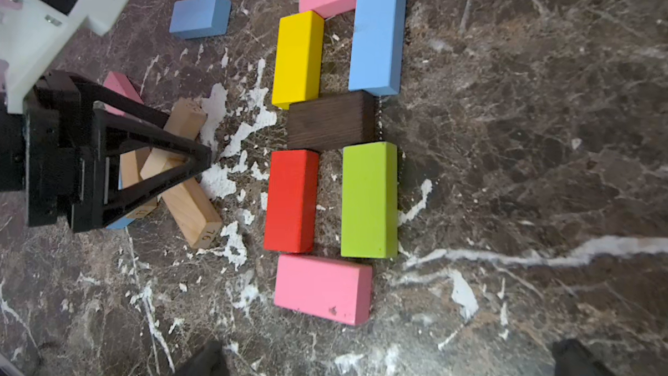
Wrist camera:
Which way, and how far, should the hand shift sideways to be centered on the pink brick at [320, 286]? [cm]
4.1 cm left
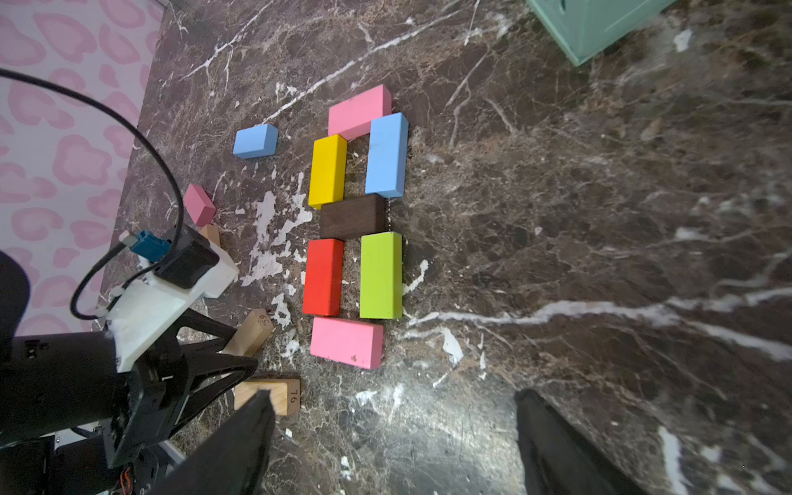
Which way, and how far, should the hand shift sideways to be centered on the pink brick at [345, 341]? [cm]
3.8 cm left
